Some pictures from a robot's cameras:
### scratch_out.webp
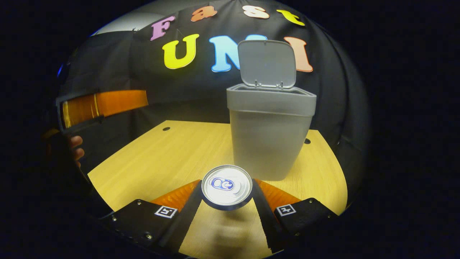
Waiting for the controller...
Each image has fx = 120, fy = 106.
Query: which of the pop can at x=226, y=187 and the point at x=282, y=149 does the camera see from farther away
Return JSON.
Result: {"result": "point at x=282, y=149"}
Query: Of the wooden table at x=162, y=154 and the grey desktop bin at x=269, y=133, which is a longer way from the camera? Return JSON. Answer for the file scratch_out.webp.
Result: {"result": "wooden table"}
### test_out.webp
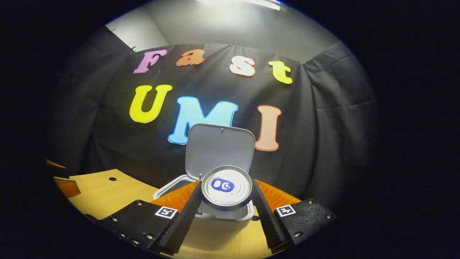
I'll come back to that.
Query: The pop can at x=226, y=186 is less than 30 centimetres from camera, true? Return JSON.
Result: {"result": true}
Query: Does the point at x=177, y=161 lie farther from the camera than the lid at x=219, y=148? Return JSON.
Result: {"result": true}
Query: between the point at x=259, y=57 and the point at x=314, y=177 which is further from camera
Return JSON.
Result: {"result": "point at x=259, y=57"}
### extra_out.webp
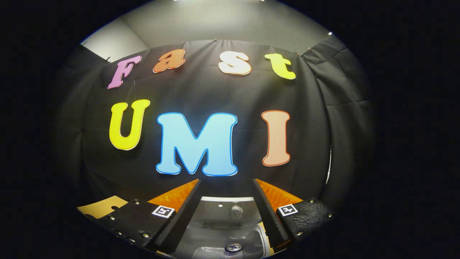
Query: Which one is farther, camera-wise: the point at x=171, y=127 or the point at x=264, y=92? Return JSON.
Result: {"result": "point at x=264, y=92"}
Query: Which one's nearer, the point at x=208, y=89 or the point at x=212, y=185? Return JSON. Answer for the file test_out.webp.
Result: {"result": "point at x=212, y=185"}
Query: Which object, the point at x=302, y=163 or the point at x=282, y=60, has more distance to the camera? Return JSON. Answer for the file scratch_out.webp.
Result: {"result": "point at x=302, y=163"}
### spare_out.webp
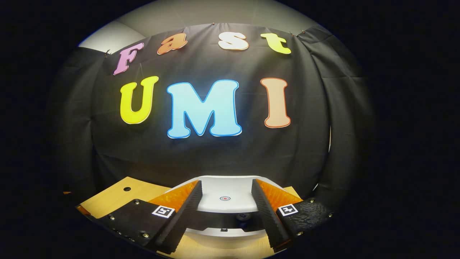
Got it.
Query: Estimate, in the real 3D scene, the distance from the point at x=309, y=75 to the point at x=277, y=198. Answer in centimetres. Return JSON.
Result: {"result_cm": 76.8}
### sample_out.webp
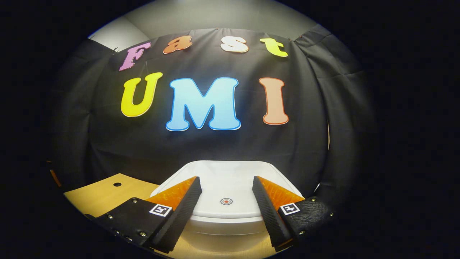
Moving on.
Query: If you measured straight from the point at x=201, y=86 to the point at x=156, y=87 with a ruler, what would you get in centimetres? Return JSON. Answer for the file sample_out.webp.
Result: {"result_cm": 25.1}
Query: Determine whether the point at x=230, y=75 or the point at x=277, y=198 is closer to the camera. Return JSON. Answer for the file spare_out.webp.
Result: {"result": "point at x=277, y=198"}
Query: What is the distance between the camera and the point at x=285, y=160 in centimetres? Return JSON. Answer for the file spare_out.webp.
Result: {"result_cm": 54.6}
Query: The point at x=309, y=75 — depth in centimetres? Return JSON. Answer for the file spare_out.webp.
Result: {"result_cm": 49.0}
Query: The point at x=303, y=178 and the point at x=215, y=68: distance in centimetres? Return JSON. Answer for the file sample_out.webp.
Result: {"result_cm": 85.5}
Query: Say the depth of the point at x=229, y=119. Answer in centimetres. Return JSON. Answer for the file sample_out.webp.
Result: {"result_cm": 49.5}
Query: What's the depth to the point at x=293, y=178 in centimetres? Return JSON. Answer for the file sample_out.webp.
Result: {"result_cm": 52.2}
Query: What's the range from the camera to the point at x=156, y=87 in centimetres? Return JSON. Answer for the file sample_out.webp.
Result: {"result_cm": 46.6}
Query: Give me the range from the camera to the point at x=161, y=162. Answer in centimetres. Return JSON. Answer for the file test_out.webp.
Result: {"result_cm": 52.3}
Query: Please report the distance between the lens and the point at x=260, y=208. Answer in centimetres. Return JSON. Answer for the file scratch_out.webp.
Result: {"result_cm": 8.8}
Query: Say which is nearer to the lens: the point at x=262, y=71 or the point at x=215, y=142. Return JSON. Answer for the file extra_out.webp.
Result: {"result": "point at x=215, y=142"}
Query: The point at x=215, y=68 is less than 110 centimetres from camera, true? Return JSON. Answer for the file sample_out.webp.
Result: {"result": true}
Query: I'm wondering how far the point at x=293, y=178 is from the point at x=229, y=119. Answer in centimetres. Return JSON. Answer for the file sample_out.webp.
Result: {"result_cm": 50.2}
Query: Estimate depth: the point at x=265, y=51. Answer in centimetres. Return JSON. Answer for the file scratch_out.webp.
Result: {"result_cm": 26.3}
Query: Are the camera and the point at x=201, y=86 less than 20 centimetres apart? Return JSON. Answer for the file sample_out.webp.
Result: {"result": false}
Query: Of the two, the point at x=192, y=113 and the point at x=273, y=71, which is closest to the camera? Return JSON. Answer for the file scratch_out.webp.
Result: {"result": "point at x=273, y=71"}
